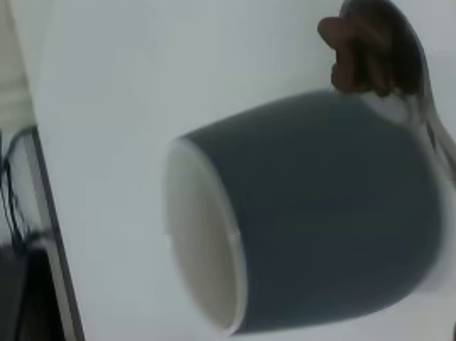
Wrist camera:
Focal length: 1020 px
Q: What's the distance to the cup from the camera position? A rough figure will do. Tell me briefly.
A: I'd estimate 0.36 meters.
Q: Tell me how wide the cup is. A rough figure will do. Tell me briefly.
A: Best guess: 0.11 meters.
